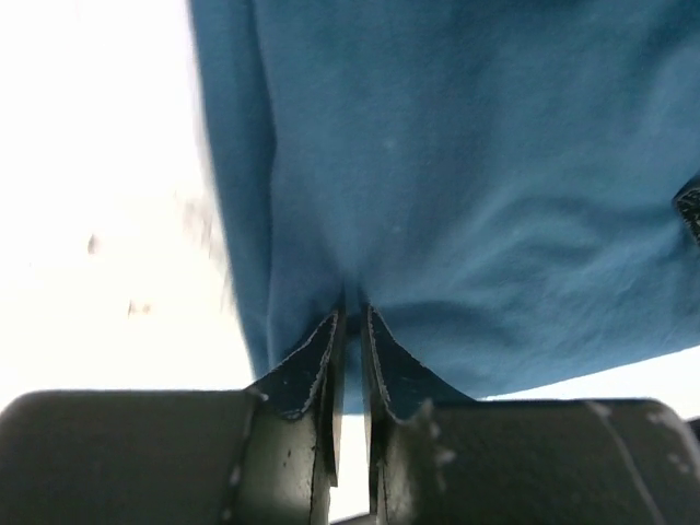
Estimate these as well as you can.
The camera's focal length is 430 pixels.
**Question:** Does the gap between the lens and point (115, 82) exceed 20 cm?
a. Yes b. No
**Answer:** b.

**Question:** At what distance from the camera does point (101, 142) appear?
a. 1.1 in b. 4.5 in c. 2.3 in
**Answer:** b.

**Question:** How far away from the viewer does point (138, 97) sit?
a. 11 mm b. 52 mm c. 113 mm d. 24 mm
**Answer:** c.

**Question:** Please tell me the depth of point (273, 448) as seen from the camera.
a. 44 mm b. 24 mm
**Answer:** a.

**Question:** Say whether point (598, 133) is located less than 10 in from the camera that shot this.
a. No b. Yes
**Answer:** b.

